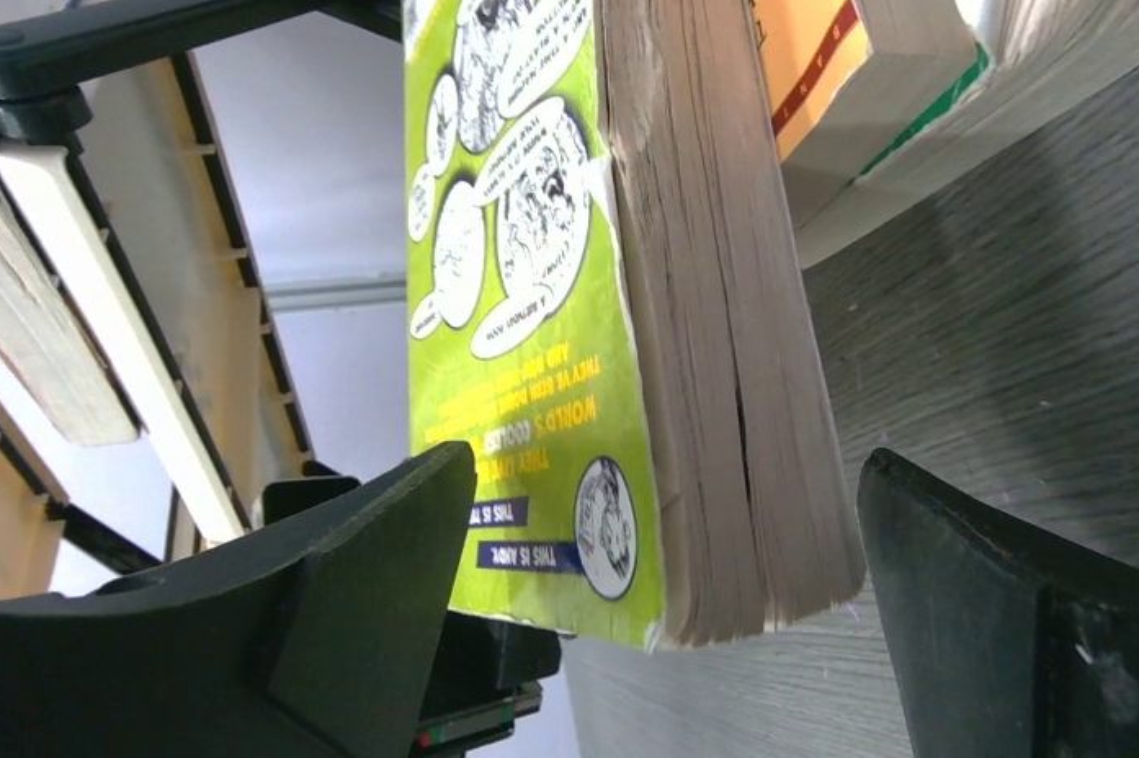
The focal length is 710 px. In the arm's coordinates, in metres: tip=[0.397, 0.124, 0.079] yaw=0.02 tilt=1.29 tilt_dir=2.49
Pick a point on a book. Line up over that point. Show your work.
Book: at (875, 56)
Going straight down, the gripper lands at: (920, 425)
Offset right in the image ≈ 0.041 m, ignoring height (the point only appears left of the landing spot because of the viewpoint)
Offset up in the image ≈ 0.073 m
Image right, in the arm's axes = (cos(yaw), sin(yaw)) = (cos(0.02), sin(0.02)) = (1.000, 0.020)
Image up, in the arm's axes = (-sin(yaw), cos(yaw)) = (-0.020, 1.000)
Move = offset right × image right + offset up × image up = 0.041 × (1.000, 0.020) + 0.073 × (-0.020, 1.000) = (0.040, 0.074) m
New position = tip + move = (0.397, 0.124) + (0.040, 0.074) = (0.437, 0.198) m
Length of the move = √(0.040² + 0.074²) = 0.084 m
Lined up before moving (within 0.02 m)? 0.084 ≥ 0.02, so no
